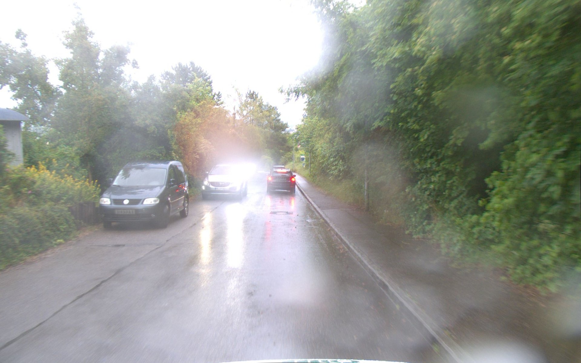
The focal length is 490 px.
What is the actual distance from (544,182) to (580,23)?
175cm

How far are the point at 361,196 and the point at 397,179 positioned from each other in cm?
755

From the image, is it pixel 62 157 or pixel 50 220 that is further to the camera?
pixel 62 157

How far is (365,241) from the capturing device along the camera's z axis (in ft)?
32.4

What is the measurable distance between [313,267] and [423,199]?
3.61 m

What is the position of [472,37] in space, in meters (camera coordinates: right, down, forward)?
(2.16, -1.63, 5.93)

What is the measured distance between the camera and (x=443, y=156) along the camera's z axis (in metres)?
9.44

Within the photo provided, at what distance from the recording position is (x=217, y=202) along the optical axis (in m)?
21.9

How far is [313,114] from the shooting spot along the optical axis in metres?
16.9

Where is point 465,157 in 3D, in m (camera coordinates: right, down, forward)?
(3.16, -0.37, 9.08)

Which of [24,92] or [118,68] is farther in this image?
[24,92]

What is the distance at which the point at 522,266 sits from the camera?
6.18 metres

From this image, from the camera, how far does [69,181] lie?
12474 mm

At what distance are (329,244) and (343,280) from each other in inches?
140

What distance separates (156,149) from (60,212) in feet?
22.6

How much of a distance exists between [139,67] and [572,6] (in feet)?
53.9

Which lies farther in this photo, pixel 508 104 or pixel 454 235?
pixel 454 235

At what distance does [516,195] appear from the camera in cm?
581

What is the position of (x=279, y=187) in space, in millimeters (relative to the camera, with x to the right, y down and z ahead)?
(-949, 492, 28951)

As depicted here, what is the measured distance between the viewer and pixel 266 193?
29058 mm

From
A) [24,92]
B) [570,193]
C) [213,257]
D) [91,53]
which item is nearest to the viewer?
[570,193]

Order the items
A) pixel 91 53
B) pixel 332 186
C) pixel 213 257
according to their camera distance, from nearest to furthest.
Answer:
pixel 213 257
pixel 91 53
pixel 332 186

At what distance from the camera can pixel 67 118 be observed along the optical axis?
18.7 m
